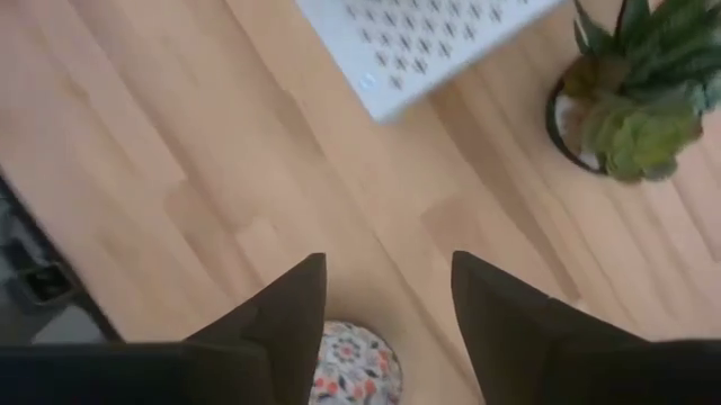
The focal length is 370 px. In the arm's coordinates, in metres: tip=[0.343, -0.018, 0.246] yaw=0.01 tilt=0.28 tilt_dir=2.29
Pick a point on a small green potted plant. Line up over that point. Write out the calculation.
Small green potted plant: at (625, 113)
Where the gripper would land: (416, 186)
Gap right in the picture ~ 0.143 m
Gap up in the picture ~ 0.061 m
Picture right, in the arm's axes = (cos(yaw), sin(yaw)) = (cos(0.01), sin(0.01)) = (1.000, 0.010)
Picture up, in the arm's axes = (-sin(yaw), cos(yaw)) = (-0.010, 1.000)
Move = gap right * picture right + gap up * picture up = 0.143 * (1.000, 0.010) + 0.061 * (-0.010, 1.000) = (0.142, 0.062) m
Target = tip + move = (0.343, -0.018) + (0.142, 0.062) = (0.485, 0.044) m
Distance to move = sqrt(0.142**2 + 0.062**2) = 0.155 m
Lined up before moving (within 0.02 m)? 0.155 >= 0.02, so no
